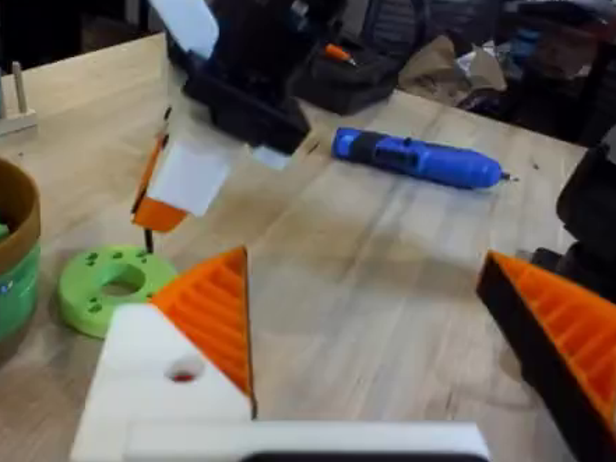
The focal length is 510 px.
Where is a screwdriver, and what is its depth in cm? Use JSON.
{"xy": [456, 166], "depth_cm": 61.0}
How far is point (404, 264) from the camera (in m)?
0.487
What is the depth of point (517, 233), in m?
0.567
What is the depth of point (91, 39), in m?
2.436
